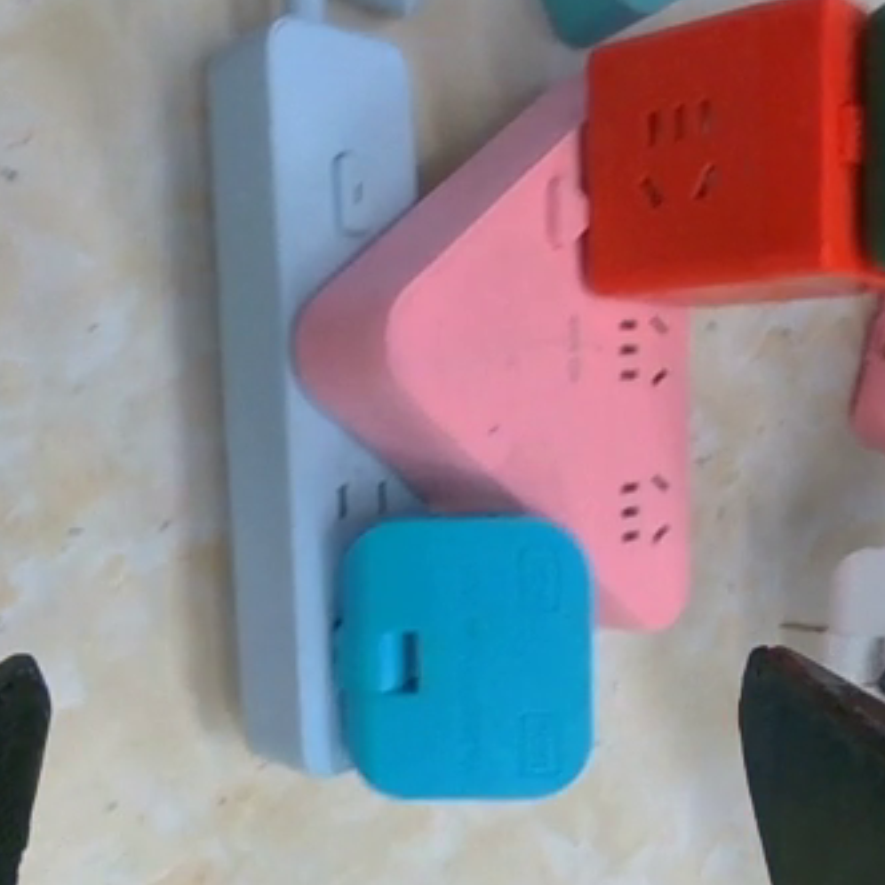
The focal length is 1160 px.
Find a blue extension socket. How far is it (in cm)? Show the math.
Location: (462, 641)
Edge pixels: (465, 518), (465, 798)
Size in pixels = 798 - 518 = 280 px
Real size ≈ 6.4 cm
Depth = focal length * real size / size in pixels = 1160 * 6.4 / 280 = 26.5 cm
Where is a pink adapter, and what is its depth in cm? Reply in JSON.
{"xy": [502, 379], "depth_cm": 26.1}
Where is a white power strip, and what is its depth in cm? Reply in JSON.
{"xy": [313, 179], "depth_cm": 25.8}
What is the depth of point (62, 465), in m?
0.275
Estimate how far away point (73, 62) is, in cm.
26.9
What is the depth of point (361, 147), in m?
0.267
